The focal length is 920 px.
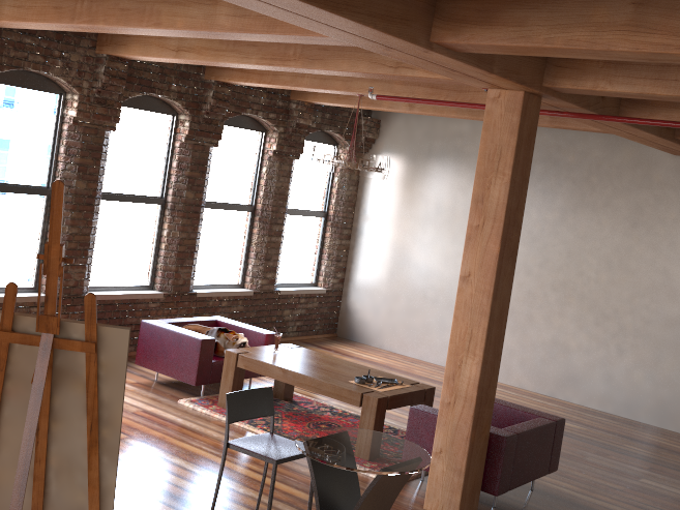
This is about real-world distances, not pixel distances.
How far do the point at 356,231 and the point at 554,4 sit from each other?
8.48m

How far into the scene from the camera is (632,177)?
10.5 meters

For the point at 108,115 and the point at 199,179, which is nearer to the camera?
the point at 108,115

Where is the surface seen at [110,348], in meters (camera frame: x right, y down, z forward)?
(-0.95, 0.39, 3.91)

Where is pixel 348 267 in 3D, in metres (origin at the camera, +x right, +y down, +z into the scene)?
(0.12, 0.17, 13.04)

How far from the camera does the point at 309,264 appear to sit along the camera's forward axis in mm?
12673

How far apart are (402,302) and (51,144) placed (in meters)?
5.23

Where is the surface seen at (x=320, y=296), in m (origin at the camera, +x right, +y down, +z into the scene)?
(-0.27, 0.57, 12.70)

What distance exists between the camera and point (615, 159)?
10.7m

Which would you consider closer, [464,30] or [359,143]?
[464,30]

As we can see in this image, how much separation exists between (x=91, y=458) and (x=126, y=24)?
3.59 metres

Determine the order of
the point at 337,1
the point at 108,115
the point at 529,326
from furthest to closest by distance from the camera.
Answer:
the point at 529,326
the point at 108,115
the point at 337,1

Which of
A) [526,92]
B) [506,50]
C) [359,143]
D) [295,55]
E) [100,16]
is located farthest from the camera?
[359,143]

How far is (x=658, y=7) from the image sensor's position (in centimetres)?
424

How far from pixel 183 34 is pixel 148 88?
3.36m

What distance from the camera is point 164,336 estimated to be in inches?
353

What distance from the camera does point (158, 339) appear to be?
9.01 m

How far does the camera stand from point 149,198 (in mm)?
10252

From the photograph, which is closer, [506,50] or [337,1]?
[337,1]

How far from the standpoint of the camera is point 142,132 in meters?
10.1

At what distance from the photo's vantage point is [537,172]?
11.3 metres

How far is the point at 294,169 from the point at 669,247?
4.84 meters

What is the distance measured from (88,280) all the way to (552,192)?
550cm
